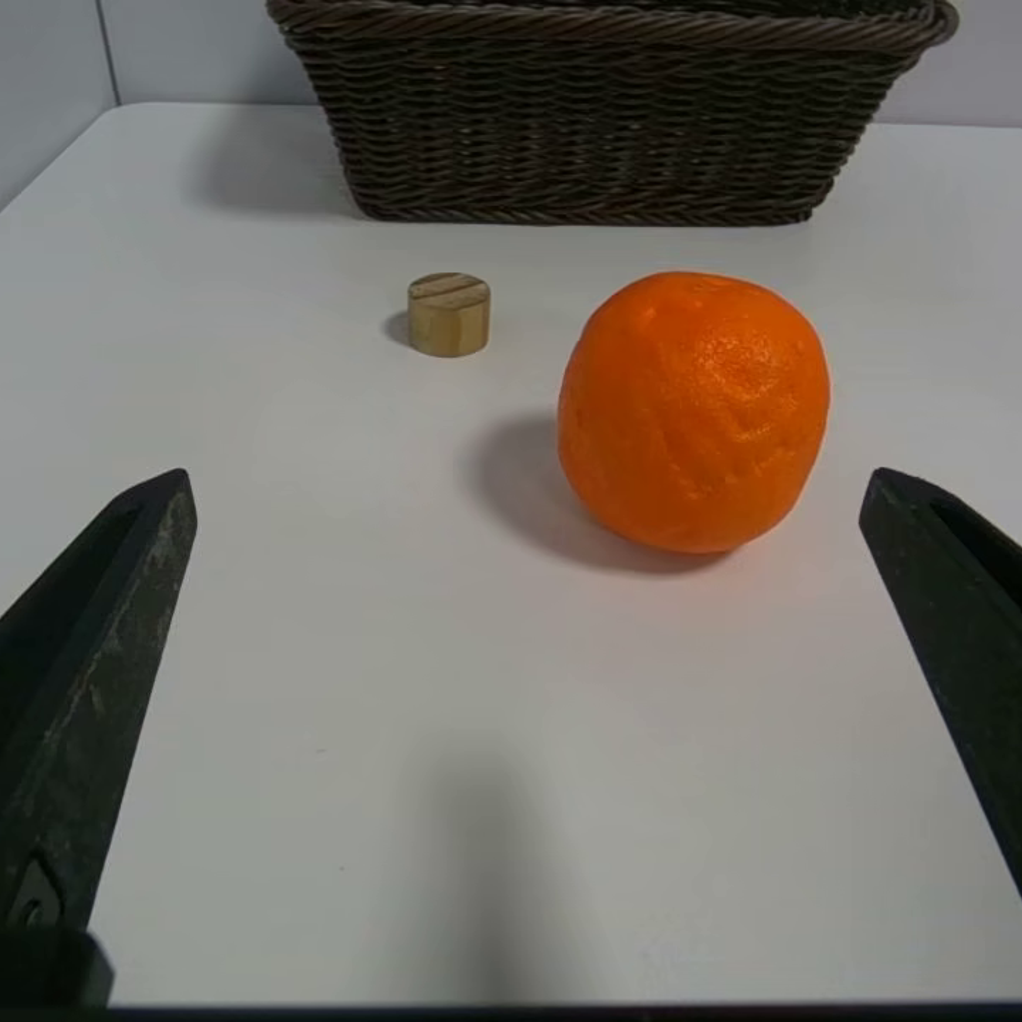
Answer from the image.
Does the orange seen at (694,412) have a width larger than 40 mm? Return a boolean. True
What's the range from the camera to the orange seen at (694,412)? 9.0 in.
